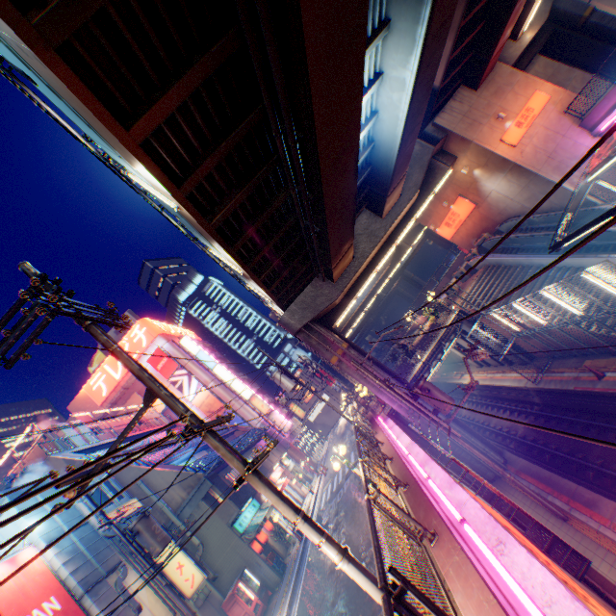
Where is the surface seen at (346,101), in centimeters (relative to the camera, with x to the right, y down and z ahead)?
(99, -535, 798)

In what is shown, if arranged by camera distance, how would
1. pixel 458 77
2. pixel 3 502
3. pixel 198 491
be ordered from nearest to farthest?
1. pixel 3 502
2. pixel 198 491
3. pixel 458 77

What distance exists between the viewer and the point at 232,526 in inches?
747

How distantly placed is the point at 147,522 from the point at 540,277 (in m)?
24.3

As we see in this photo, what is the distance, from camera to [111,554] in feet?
46.1

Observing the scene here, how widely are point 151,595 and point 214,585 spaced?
5539mm

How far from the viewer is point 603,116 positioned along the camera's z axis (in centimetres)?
1856

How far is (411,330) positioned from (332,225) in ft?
94.8

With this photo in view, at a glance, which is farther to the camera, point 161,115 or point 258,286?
point 258,286

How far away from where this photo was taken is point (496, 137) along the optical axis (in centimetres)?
2042

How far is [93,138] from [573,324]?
20266mm

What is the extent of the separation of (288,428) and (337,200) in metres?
36.6

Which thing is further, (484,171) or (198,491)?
(484,171)

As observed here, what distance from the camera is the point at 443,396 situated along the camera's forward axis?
13000 mm

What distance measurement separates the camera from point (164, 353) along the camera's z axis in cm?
4341

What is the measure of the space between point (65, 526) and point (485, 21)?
33941 millimetres

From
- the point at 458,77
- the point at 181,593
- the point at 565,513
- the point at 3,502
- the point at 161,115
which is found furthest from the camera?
the point at 458,77

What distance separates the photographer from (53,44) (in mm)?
4062

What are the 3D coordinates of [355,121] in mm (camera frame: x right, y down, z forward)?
(1408, -5504, 9102)

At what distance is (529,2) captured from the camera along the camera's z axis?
19969mm

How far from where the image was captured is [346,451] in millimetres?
27500

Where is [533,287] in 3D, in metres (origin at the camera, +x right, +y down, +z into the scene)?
(13.90, -1.27, 18.97)

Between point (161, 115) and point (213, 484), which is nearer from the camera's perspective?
point (161, 115)
